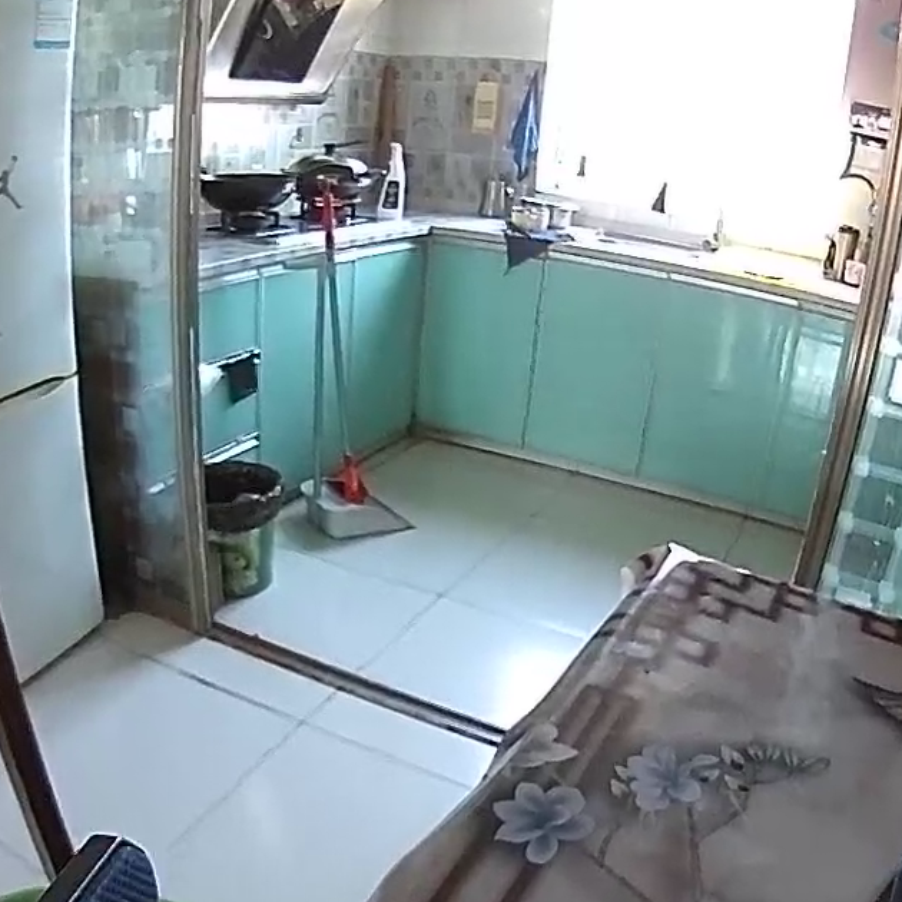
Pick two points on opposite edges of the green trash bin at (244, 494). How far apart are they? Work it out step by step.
Physical span ~ 33.2 cm
Edge pixels: (244, 461), (244, 597)
Span in the image = 597 - 461 = 136 px
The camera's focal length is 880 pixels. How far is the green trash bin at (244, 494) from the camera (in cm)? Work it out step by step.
Distance = focal length * physical span / span in the image = 880 * 33.2 / 136 = 214.8 cm
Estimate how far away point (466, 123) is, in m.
3.057
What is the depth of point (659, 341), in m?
2.640
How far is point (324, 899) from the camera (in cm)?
131.4
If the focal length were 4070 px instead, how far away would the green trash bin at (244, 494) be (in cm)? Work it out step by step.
Distance = focal length * physical span / span in the image = 4070 * 33.2 / 136 = 993.6 cm
